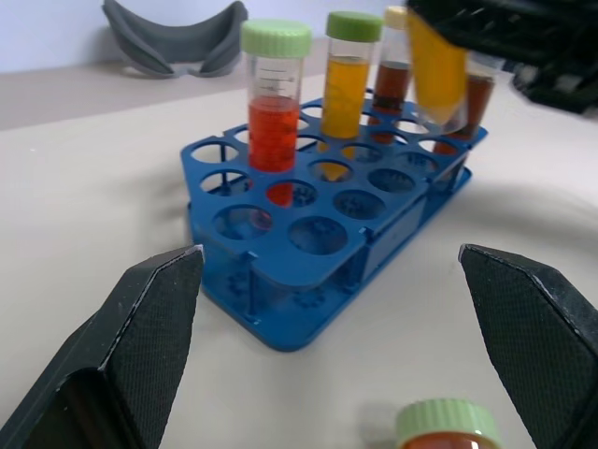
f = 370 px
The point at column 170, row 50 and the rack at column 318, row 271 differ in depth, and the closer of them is the rack at column 318, row 271.
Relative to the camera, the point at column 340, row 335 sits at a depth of 180 mm.
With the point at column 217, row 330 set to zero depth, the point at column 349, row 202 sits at 28 mm.
